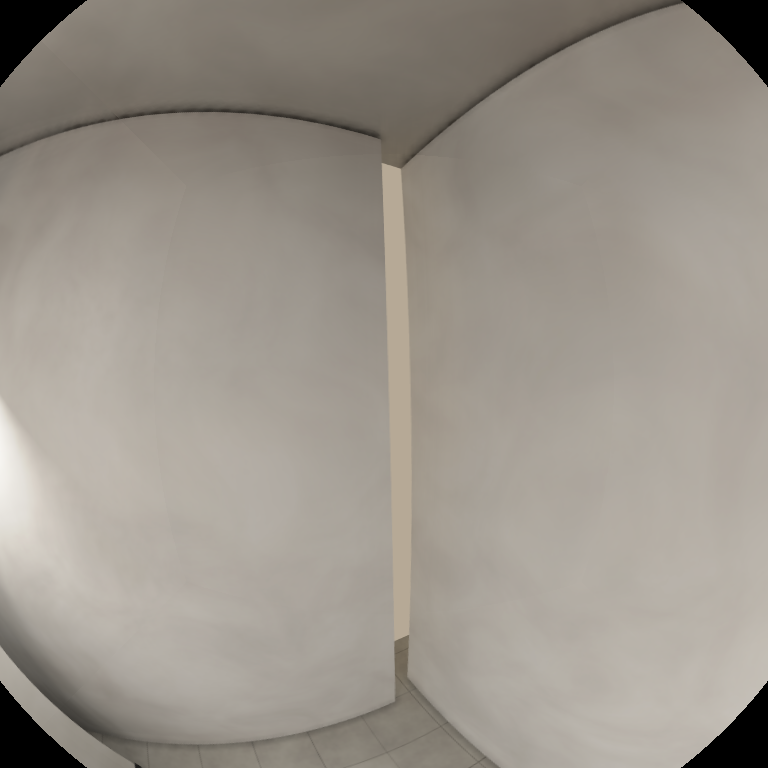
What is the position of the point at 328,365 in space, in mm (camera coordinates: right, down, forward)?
(-134, -45, 699)

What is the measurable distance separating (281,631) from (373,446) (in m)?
0.680

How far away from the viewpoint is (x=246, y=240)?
1.903 ft

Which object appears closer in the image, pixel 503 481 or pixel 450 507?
pixel 503 481

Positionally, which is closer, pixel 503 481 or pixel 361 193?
pixel 503 481

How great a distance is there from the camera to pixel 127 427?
468 mm

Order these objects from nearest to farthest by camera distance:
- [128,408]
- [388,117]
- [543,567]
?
[128,408] < [543,567] < [388,117]

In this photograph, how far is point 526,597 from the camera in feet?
1.737

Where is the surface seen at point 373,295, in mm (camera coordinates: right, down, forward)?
(-28, -233, 747)

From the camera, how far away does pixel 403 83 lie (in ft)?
1.605

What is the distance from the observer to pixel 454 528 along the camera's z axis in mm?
782

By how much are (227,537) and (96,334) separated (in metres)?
0.574

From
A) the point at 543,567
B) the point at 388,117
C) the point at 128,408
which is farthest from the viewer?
the point at 388,117

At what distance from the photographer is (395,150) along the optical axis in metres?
0.811

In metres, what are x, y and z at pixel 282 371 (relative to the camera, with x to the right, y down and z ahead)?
(-0.233, -0.029, 0.645)

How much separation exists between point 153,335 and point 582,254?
883 millimetres

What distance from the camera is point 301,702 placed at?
65.3 centimetres

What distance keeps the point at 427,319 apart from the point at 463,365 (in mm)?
203

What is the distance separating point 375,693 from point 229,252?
1817 millimetres

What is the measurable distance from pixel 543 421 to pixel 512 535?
29.5 cm

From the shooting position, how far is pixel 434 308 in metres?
0.823

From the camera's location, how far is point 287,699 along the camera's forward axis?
0.627m

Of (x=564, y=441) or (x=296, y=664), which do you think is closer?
(x=564, y=441)
